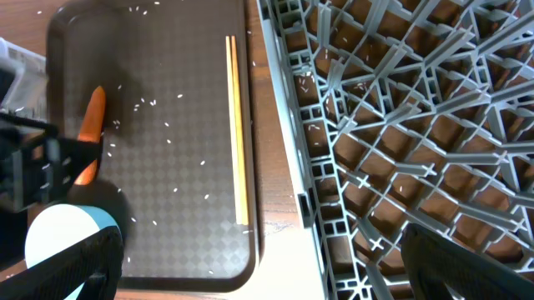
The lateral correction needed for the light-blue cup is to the left.
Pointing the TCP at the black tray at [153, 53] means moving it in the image up.
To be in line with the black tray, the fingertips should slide 15.6 cm to the left.
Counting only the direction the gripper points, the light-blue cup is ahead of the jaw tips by 19.3 cm.
